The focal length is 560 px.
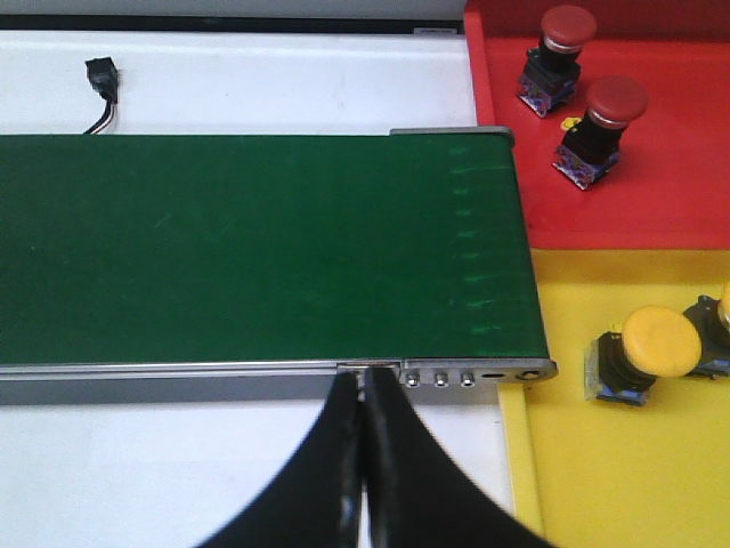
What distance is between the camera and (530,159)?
17.28 inches

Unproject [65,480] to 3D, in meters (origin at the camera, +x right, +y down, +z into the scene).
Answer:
(-0.170, 0.126, 0.325)

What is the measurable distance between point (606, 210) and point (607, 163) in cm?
3.4

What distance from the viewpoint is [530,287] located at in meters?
0.309

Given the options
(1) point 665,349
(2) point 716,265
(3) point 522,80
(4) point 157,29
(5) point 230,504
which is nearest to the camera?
(1) point 665,349

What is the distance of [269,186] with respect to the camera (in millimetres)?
338

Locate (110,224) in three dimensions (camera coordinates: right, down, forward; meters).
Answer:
(-0.144, -0.021, 0.324)

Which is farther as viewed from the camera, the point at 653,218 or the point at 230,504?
the point at 653,218

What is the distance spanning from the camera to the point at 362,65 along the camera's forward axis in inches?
19.11

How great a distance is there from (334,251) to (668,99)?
33.2 cm

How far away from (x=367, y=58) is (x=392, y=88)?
41 millimetres

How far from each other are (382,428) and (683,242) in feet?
1.137

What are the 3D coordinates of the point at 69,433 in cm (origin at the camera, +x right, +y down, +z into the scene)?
(-17.4, 10.3, 33.8)

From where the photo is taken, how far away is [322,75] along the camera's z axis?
479 millimetres

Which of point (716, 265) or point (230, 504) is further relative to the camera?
point (716, 265)

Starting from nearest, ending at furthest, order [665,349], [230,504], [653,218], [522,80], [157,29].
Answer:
1. [665,349]
2. [230,504]
3. [653,218]
4. [522,80]
5. [157,29]

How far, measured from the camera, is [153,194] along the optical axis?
334 mm

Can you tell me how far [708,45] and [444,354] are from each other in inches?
16.10

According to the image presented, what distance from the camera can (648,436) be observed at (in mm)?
337

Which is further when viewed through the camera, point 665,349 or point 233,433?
point 233,433

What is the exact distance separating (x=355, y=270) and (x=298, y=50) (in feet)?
0.873

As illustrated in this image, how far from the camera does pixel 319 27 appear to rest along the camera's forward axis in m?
0.506

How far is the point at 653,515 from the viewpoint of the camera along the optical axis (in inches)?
12.43
